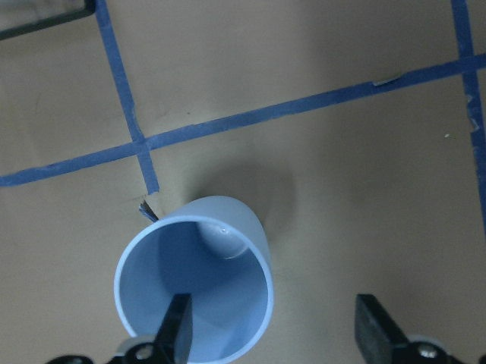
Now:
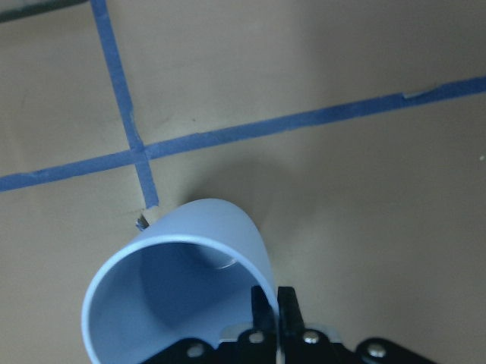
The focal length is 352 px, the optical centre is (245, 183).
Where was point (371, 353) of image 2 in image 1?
on the gripper
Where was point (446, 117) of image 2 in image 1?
[412, 101]
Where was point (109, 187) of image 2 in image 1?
[115, 177]
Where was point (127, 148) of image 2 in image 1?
[130, 140]
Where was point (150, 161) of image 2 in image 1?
[151, 152]
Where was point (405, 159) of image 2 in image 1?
[378, 140]
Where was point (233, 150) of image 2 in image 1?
[224, 139]
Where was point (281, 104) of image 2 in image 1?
[265, 95]
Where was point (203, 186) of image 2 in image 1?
[199, 173]
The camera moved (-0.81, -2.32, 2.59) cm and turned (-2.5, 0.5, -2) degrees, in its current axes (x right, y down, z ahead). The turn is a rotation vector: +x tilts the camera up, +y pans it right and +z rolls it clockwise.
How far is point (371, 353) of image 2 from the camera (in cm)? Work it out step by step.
Match in image 1: it moves with the camera, so can't triangulate
Depth by eye ~ 10.3 cm
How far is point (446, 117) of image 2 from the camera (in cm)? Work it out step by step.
Match in image 1: (412, 101)
Lens distortion: small
With the camera's turn undone = (412, 101) rotated by (2.5, -0.5, 2) degrees = (413, 91)
Parallax in x = 413 - 446 = -33 px
Pixels from centre = 413 - 245 = 168 px
Depth = (focal length * move right - pixels from centre * move ahead) / parallax = (352 * (-0.81) - 168 * 2.59) / (-33) = (-285.12 - 435.12) / (-33) = -720.24 / (-33) = 21.8 cm
